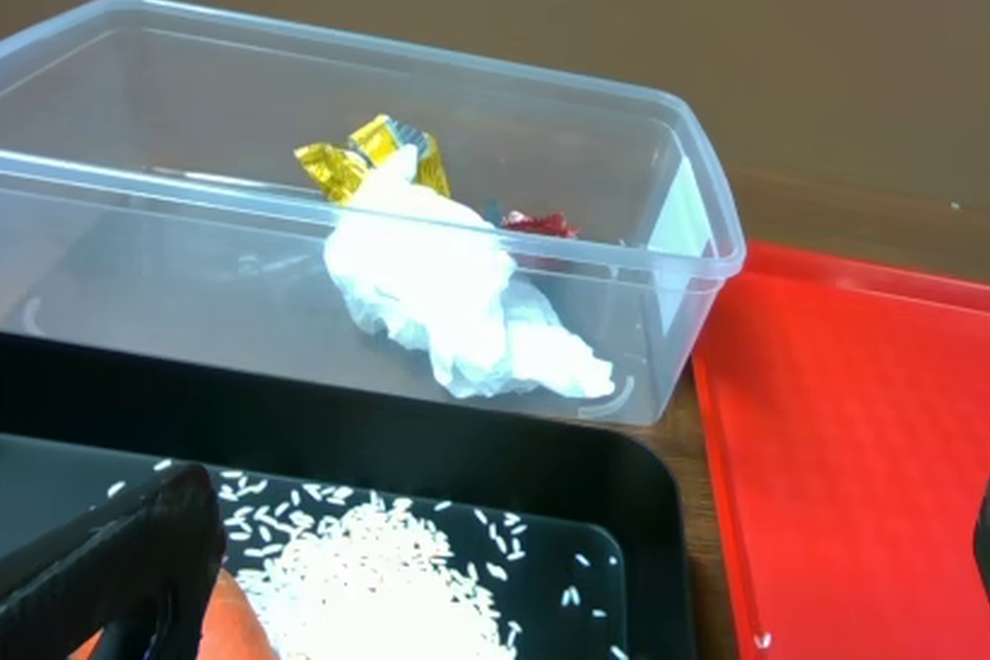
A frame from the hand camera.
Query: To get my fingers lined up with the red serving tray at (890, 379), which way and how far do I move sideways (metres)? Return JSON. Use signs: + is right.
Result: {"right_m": 0.155}
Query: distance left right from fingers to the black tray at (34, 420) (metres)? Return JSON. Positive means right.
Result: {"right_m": -0.203}
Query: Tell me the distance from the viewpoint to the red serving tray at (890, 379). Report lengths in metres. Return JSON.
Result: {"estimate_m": 0.423}
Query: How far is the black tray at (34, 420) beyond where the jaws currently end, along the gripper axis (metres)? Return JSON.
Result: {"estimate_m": 0.147}
